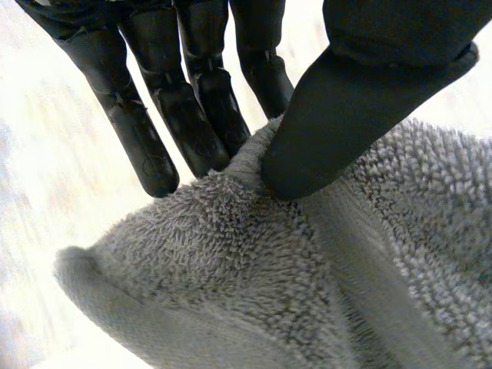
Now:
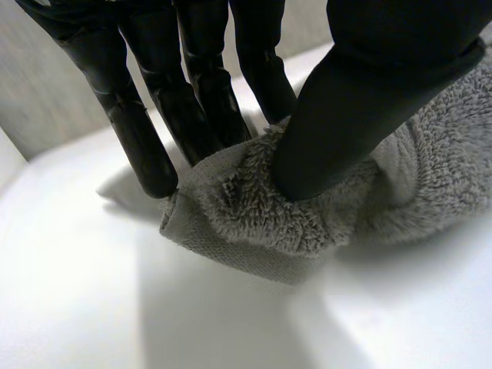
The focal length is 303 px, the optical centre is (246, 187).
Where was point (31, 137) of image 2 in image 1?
[20, 351]
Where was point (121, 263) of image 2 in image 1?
out of view
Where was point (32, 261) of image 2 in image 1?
out of view
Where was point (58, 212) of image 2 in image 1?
out of view
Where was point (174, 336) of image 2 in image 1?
out of view
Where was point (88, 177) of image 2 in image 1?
out of view
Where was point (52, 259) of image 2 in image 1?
out of view
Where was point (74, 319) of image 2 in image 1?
out of view
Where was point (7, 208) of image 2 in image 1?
out of view
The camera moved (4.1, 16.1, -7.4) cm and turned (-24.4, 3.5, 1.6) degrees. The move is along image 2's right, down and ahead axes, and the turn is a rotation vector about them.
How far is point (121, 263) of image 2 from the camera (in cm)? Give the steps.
Match in image 1: out of view, so can't triangulate
Estimated depth ≈ 23.5 cm
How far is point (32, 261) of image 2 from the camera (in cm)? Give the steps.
Match in image 1: out of view, so can't triangulate
Estimated depth ≈ 27.9 cm
